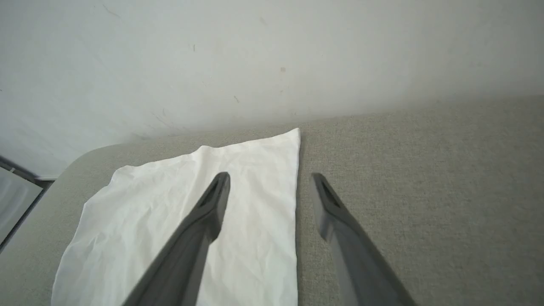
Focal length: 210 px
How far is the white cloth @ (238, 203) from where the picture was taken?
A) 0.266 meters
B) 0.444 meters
A
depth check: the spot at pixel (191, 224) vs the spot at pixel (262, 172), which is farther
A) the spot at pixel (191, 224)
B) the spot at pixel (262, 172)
B
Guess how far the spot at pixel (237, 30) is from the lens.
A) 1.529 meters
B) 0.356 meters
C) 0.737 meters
B
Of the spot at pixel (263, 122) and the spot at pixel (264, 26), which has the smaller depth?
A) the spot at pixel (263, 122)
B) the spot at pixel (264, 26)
B
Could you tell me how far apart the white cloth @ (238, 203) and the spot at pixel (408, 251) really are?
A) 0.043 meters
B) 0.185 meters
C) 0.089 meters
B
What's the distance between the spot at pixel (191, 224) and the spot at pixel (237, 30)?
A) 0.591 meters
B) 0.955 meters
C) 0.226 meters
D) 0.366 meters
D
